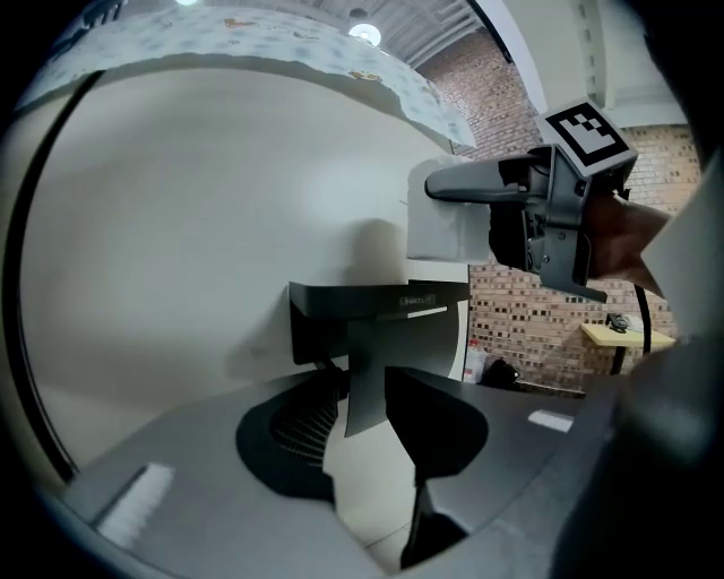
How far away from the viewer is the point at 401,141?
27.5 cm

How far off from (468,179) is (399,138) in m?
0.27

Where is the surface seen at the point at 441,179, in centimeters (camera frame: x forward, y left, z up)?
(12.7, -7.0, 9.5)

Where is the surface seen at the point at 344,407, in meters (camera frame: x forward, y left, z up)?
(0.216, 0.026, -0.174)

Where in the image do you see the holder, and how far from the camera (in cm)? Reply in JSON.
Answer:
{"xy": [379, 310], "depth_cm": 11.6}

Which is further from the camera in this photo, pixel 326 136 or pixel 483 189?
pixel 326 136

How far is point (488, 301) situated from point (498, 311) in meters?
0.16

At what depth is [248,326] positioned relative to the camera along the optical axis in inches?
6.24

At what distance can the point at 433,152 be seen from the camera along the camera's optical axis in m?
0.33

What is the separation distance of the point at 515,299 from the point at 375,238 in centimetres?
199.9

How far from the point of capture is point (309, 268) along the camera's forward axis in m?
0.19

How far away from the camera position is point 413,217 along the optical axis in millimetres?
164

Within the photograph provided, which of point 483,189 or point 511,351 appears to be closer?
point 483,189

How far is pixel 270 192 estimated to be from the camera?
0.17m

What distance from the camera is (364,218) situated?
0.23 m

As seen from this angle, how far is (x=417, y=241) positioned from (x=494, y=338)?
2.10 meters

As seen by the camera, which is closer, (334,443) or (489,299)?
(334,443)

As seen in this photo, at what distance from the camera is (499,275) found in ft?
5.19
